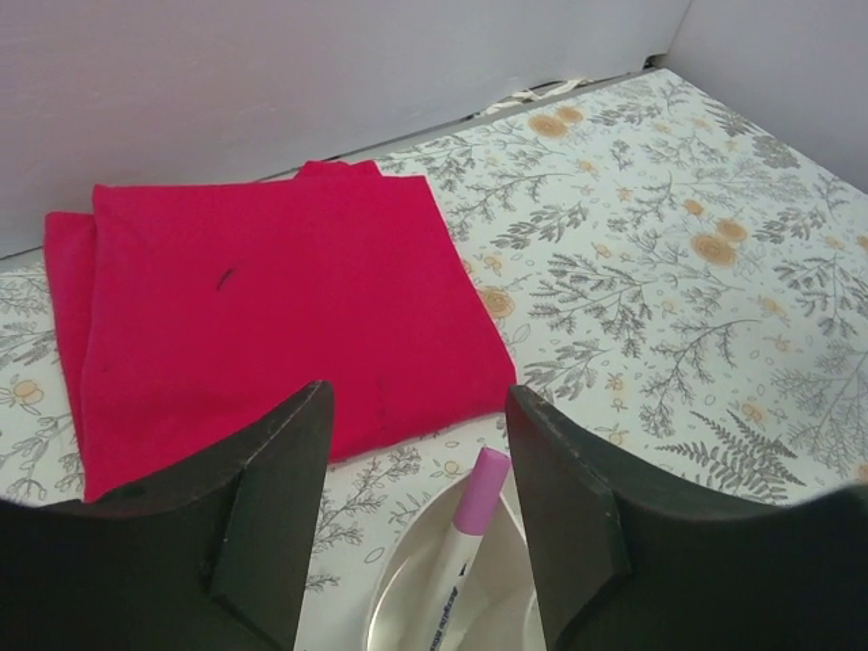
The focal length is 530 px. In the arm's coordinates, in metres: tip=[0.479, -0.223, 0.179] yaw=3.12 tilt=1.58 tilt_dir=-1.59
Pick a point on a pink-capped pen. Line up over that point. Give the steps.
Pink-capped pen: at (465, 536)
Spot straight below the gripper: (374, 560)
Offset right in the picture ≈ 0.025 m
Offset up in the picture ≈ -0.017 m (measured in the arm's xy plane; from this camera angle, the point appears above the landing spot)
Picture right, in the arm's axes = (cos(yaw), sin(yaw)) = (cos(3.12), sin(3.12)) = (-1.000, 0.022)
Picture up, in the arm's axes = (-sin(yaw), cos(yaw)) = (-0.022, -1.000)
Move = offset right * picture right + offset up * picture up = 0.025 * (-1.000, 0.022) + (-0.017) * (-0.022, -1.000) = (-0.025, 0.018) m
Target = tip + move = (0.479, -0.223) + (-0.025, 0.018) = (0.454, -0.205) m
Distance to move = sqrt((-0.025)^2 + 0.018^2) = 0.031 m
Already lined up (within 0.02 m)? 0.031 >= 0.02, so no
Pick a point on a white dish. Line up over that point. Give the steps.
White dish: at (393, 604)
Spot straight below the gripper: (374, 560)
Offset right in the picture ≈ 0.002 m
Offset up in the picture ≈ -0.038 m
Picture right, in the arm's axes = (cos(yaw), sin(yaw)) = (cos(3.12), sin(3.12)) = (-1.000, 0.022)
Picture up, in the arm's axes = (-sin(yaw), cos(yaw)) = (-0.022, -1.000)
Move = offset right * picture right + offset up * picture up = 0.002 * (-1.000, 0.022) + (-0.038) * (-0.022, -1.000) = (-0.001, 0.038) m
Target = tip + move = (0.479, -0.223) + (-0.001, 0.038) = (0.478, -0.185) m
Distance to move = sqrt((-0.001)^2 + 0.038^2) = 0.038 m
Already lined up (within 0.02 m)? 0.038 >= 0.02, so no
